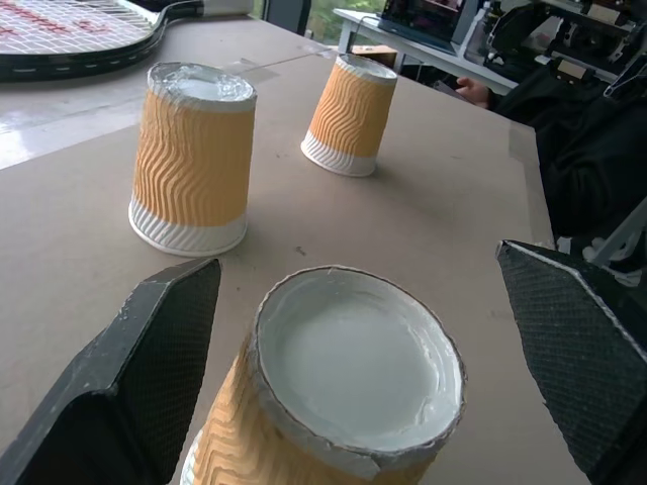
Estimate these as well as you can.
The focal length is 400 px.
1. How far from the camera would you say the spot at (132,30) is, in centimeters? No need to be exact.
The spot at (132,30) sits about 46 centimeters away.
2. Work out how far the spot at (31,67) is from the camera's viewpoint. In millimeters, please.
313 millimeters.
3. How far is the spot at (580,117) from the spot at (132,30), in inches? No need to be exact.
Around 32 inches, point to point.
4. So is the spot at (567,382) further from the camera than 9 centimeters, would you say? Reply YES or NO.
NO.
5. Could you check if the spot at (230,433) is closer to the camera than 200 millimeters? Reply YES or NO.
YES.
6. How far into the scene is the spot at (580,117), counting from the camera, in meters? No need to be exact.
Looks like 0.79 meters.
